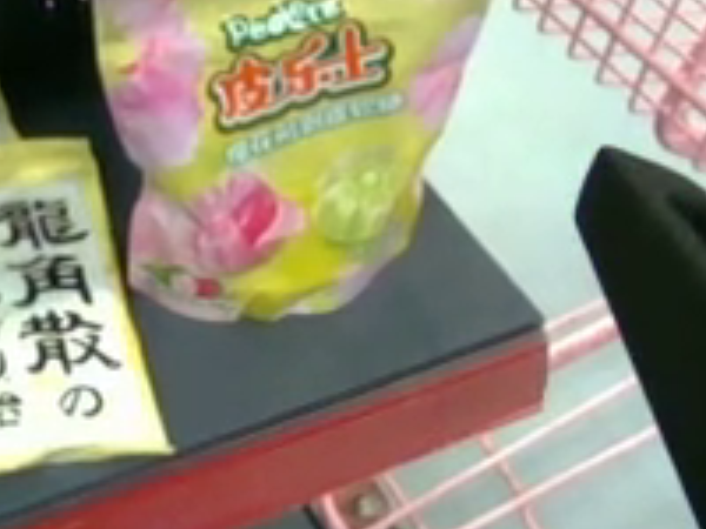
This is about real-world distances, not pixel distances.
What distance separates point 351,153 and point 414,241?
104 millimetres

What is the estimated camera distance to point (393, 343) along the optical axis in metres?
0.59

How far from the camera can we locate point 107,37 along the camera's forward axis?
47.2 centimetres

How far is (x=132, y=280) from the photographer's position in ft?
1.89

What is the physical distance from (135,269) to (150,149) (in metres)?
0.09

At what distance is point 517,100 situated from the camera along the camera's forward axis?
1.58 metres

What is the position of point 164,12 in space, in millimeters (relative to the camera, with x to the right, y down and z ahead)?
(-78, -104, 477)

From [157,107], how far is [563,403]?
814mm

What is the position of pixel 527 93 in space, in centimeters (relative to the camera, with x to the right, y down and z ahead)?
(21.3, -22.0, 159.5)

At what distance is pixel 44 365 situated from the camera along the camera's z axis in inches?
20.16

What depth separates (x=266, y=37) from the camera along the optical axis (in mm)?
493

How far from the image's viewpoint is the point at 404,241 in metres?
0.62

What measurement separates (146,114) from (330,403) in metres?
0.17

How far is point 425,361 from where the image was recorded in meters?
0.59

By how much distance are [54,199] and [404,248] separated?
0.18m

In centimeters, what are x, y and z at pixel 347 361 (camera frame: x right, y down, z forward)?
(-0.5, 4.7, 57.7)

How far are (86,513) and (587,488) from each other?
0.75 m

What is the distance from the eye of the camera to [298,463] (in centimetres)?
56.2
